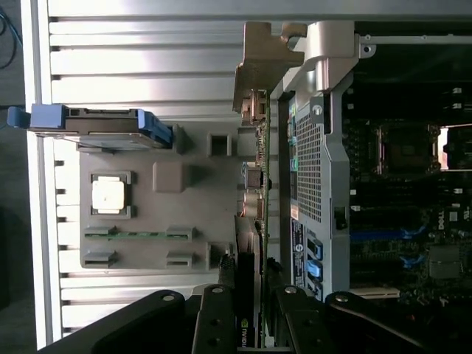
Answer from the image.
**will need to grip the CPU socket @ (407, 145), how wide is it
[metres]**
0.081

